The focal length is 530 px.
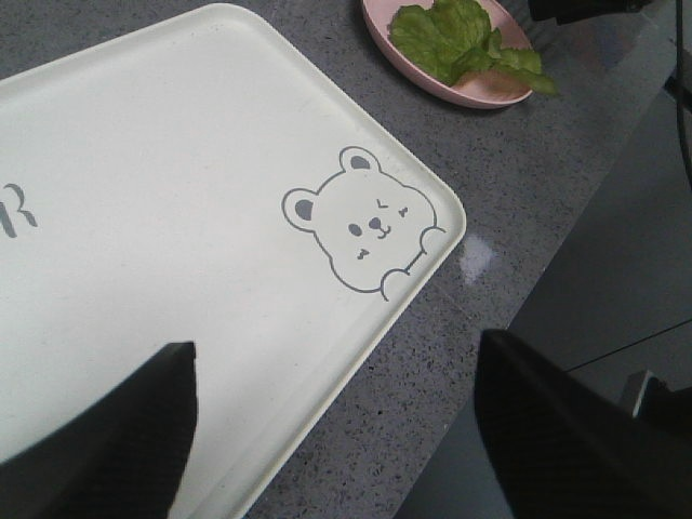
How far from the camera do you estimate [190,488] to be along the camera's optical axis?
25.1 centimetres

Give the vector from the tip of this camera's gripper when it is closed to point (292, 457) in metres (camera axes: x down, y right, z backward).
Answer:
(0.085, -0.021, -0.158)

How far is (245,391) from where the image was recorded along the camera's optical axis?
0.283 m

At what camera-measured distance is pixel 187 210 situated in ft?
1.073

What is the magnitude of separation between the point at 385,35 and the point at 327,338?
31.2 cm

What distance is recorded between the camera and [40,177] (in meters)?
0.303

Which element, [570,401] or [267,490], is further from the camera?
[267,490]

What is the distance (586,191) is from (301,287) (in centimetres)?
31.8

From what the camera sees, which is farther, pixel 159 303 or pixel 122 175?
pixel 122 175

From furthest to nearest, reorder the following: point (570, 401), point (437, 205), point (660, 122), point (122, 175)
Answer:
point (660, 122)
point (437, 205)
point (122, 175)
point (570, 401)

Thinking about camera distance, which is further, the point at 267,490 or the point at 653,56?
the point at 653,56

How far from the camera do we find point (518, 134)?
1.665 feet

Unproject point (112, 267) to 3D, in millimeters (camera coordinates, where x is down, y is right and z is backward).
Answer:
(17, -119, -292)

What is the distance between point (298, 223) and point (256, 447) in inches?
5.60

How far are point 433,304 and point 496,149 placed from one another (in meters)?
0.189

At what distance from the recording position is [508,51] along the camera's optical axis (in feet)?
1.726

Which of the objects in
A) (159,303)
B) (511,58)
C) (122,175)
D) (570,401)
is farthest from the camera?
(511,58)

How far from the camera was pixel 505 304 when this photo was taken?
1.278 feet

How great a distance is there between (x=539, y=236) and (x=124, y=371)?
33.2 centimetres

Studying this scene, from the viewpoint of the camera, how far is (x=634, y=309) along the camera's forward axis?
3.500 feet

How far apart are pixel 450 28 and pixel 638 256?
27.93 inches

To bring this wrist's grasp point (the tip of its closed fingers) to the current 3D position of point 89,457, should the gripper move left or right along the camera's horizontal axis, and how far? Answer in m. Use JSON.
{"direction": "left", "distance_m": 0.033}

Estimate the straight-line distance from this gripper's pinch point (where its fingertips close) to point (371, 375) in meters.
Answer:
0.207

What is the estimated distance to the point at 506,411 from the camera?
3.97 inches

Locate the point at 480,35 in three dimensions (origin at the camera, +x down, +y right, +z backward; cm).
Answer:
(-19.7, 14.5, -52.4)

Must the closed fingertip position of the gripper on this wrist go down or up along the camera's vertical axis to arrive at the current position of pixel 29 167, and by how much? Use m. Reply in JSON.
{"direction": "up", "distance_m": 0.069}

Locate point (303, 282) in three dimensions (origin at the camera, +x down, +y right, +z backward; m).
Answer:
(0.029, -0.018, -0.330)
